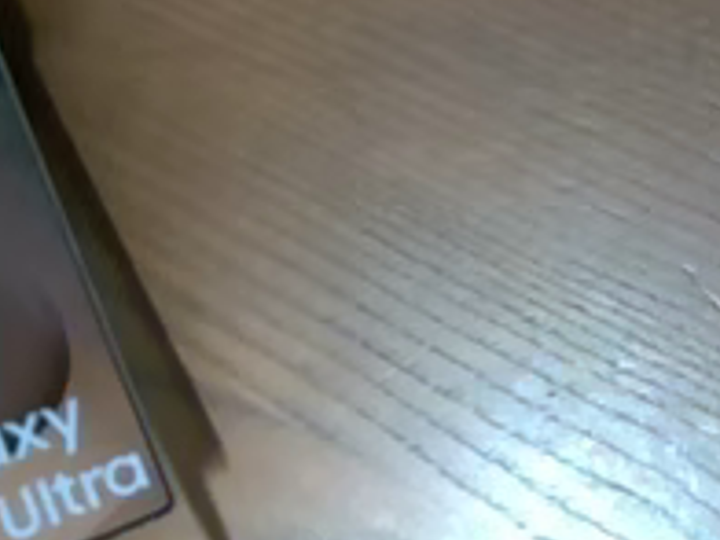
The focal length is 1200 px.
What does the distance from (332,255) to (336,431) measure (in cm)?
4.6

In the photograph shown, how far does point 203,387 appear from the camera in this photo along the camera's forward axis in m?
0.324

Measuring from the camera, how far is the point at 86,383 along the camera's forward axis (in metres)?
0.309

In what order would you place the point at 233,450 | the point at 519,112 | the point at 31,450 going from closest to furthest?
the point at 519,112 → the point at 31,450 → the point at 233,450

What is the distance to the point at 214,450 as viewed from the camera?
0.326 m

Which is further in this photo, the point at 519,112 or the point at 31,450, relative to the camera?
the point at 31,450

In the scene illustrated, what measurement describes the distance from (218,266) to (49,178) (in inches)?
2.30

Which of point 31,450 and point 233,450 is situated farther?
point 233,450

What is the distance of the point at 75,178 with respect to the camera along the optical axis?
0.334m

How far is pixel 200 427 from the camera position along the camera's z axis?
12.88 inches

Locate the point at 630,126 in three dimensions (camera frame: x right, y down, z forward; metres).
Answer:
(0.060, -0.032, 0.260)

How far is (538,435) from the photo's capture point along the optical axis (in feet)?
0.922

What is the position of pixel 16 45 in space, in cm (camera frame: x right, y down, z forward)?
(-9.3, -6.2, 33.7)

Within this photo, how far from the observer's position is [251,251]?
31.1 cm

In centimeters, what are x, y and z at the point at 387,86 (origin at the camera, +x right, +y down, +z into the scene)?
(0.7, -4.4, 28.7)

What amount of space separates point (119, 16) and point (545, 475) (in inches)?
6.38

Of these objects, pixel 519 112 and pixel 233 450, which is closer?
pixel 519 112

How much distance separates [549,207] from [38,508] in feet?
0.474

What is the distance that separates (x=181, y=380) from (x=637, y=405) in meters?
0.126

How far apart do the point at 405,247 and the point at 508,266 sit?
2.7 centimetres

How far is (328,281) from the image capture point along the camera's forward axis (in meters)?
0.302

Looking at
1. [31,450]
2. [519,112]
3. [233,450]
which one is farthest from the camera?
[233,450]

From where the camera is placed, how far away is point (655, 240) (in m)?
0.261
